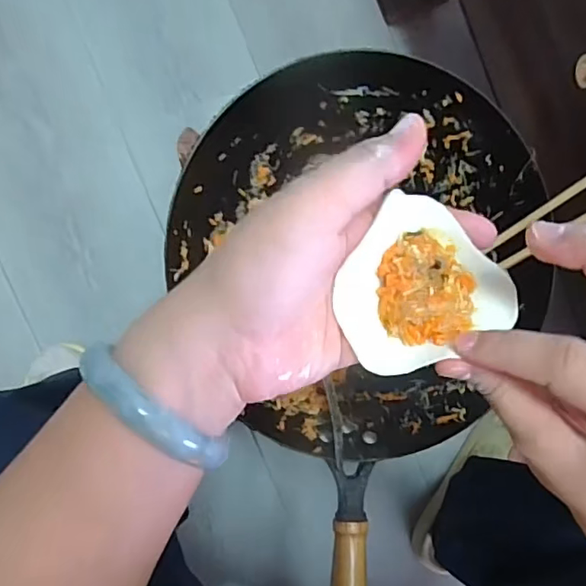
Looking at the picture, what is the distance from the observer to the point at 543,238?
19.7cm

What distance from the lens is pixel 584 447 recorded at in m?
0.20

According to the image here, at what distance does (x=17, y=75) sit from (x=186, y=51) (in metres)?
0.21

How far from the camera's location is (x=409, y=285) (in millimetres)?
238

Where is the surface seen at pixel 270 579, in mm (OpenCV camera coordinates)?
(-27, 394, 680)

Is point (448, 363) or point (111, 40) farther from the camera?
point (111, 40)

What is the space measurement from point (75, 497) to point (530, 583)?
33.3 centimetres

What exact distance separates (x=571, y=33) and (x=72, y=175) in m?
0.58

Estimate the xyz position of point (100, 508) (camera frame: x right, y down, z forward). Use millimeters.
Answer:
(-70, 83, 198)

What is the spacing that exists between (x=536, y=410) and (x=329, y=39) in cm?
69.5

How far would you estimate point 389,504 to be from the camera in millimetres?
717

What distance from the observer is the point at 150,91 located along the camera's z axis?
774mm

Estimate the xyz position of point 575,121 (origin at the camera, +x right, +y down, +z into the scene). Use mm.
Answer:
(275, -155, 535)

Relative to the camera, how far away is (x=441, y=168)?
475 millimetres

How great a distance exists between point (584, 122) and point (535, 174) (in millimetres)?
142

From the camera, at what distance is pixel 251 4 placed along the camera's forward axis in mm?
796

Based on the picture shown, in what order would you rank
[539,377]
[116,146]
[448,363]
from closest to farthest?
[539,377] → [448,363] → [116,146]

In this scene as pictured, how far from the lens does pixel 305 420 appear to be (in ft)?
1.47

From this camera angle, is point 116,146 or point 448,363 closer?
point 448,363

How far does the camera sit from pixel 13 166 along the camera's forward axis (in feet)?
2.43

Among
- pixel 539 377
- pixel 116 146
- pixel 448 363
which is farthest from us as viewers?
pixel 116 146

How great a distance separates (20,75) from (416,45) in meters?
0.52
